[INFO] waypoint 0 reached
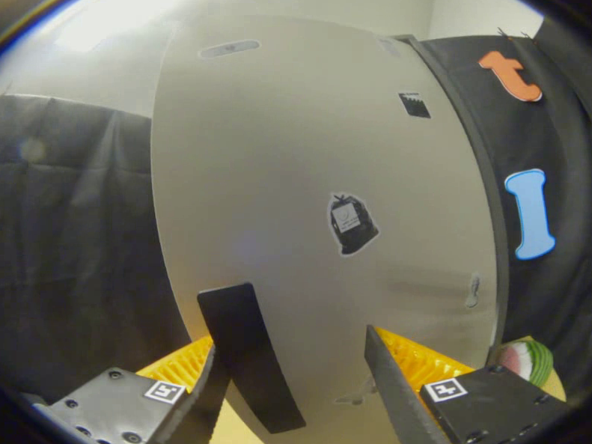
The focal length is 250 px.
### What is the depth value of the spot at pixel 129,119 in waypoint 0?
28.1 in

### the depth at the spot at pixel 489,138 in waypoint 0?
20.7 in

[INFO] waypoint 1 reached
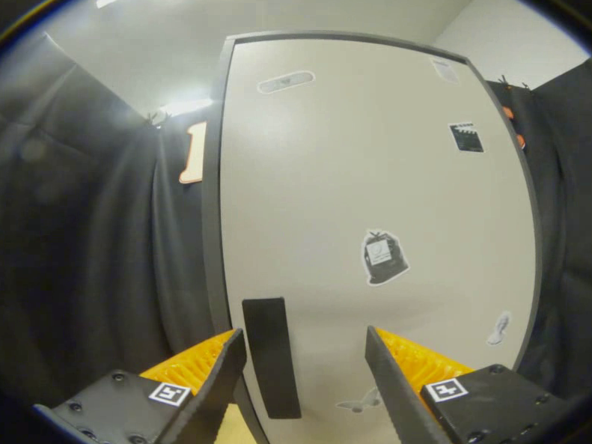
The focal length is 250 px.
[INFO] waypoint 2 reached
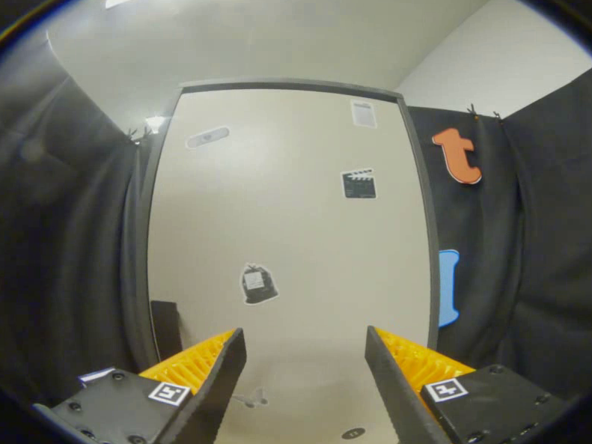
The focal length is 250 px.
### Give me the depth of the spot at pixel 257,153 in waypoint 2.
11.4 in

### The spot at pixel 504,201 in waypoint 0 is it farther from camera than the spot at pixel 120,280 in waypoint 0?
No

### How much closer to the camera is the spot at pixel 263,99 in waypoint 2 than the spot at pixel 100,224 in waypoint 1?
10.5 in

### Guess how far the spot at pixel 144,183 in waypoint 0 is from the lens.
30.3 in

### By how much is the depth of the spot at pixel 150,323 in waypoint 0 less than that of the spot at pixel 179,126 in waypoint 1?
10.6 in

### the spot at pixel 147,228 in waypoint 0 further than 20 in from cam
Yes

